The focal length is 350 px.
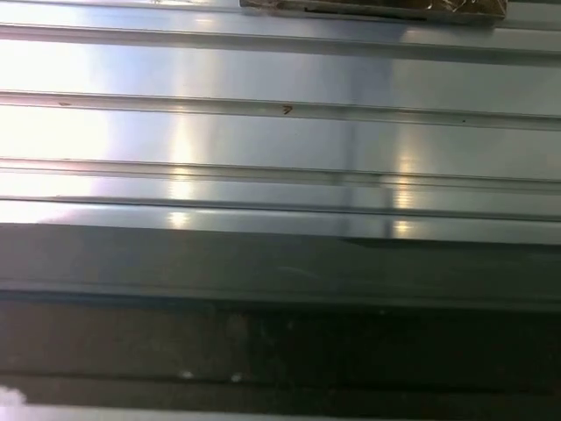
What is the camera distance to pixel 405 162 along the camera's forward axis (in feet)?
0.726

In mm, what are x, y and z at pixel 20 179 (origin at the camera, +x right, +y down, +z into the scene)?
(-163, -23, 216)

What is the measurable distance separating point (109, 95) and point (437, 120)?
20.3 centimetres

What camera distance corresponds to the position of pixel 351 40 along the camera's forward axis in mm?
212

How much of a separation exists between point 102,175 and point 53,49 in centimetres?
7.8

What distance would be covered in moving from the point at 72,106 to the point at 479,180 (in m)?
0.263

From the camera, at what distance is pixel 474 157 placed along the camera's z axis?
8.72 inches

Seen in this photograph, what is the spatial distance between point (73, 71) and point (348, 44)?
166 millimetres

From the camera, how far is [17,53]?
0.202 meters

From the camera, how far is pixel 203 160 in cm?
21.9

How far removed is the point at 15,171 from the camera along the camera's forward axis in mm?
217

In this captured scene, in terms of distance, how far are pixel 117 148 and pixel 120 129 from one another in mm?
12

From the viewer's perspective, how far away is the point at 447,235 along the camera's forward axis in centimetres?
22.3

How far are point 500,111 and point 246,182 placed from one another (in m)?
0.166

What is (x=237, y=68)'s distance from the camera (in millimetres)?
212

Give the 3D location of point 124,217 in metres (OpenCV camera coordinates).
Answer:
(-0.097, 0.001, 0.218)

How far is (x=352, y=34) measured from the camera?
212mm

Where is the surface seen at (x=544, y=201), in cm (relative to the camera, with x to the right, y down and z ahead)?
(17.3, -0.9, 22.3)
